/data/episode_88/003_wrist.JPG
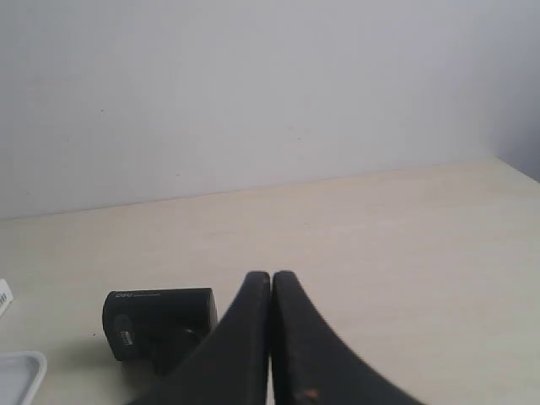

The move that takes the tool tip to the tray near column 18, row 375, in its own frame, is 22.6 cm left, 22.1 cm down and 19.8 cm forward.
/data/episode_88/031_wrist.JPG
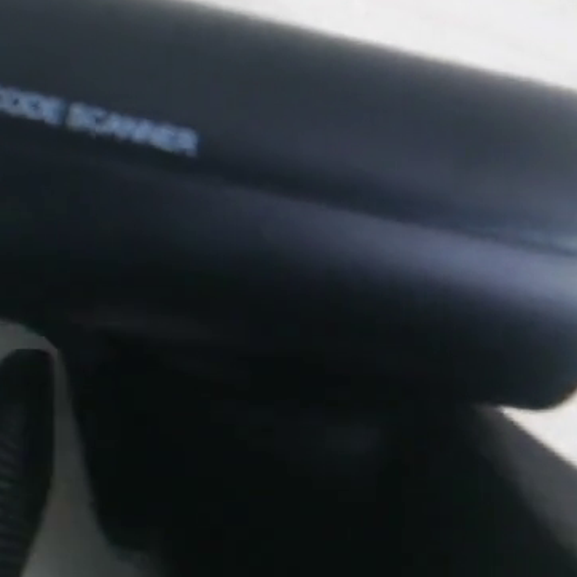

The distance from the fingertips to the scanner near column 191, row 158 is 5.5 cm.
